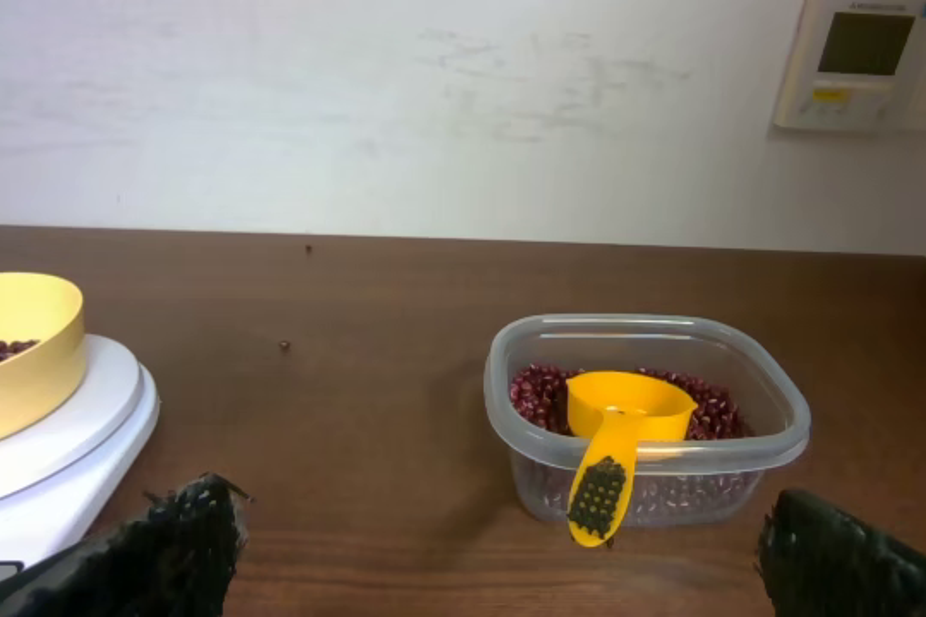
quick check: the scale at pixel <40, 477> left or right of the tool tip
left
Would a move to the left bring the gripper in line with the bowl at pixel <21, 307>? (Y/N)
Y
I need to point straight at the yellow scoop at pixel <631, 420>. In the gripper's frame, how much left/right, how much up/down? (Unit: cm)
right: 5.8, down: 8.6
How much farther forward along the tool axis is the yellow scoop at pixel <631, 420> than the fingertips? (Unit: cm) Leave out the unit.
14.4
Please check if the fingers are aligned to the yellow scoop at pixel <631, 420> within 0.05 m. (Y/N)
N
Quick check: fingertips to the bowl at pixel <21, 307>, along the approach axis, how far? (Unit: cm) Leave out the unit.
22.4
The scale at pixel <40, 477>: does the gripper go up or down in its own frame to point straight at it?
down
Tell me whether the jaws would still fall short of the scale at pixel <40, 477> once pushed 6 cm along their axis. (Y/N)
Y
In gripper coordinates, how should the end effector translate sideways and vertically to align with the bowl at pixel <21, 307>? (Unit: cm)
left: 29.0, down: 6.5
